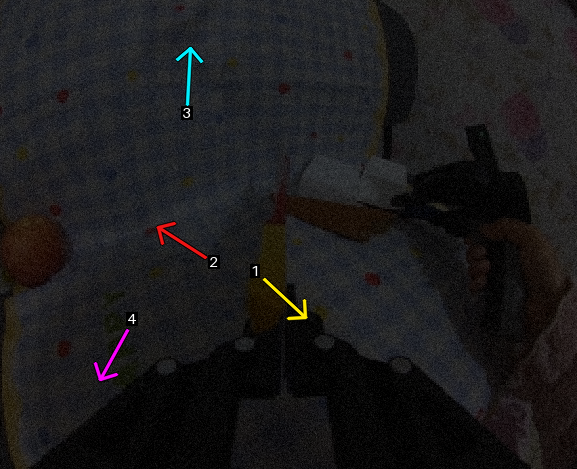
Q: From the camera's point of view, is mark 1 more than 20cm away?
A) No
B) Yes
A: A) No
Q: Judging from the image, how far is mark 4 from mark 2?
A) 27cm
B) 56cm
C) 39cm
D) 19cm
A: D) 19cm
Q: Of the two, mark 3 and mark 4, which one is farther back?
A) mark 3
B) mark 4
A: A) mark 3
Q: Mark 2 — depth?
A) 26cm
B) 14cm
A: A) 26cm
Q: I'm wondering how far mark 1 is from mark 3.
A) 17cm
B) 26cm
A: B) 26cm
